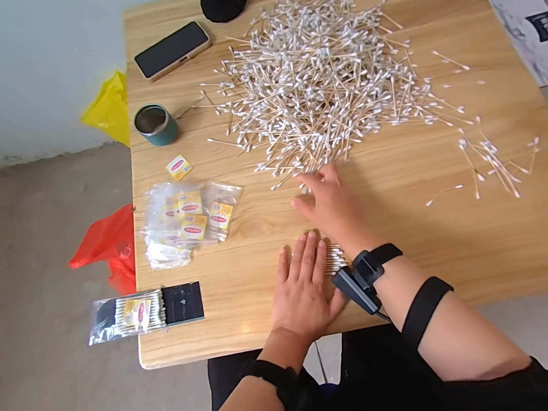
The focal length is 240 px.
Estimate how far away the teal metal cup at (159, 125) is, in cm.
44.1
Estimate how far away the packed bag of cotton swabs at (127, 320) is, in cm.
38.2
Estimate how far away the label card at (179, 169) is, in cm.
44.8
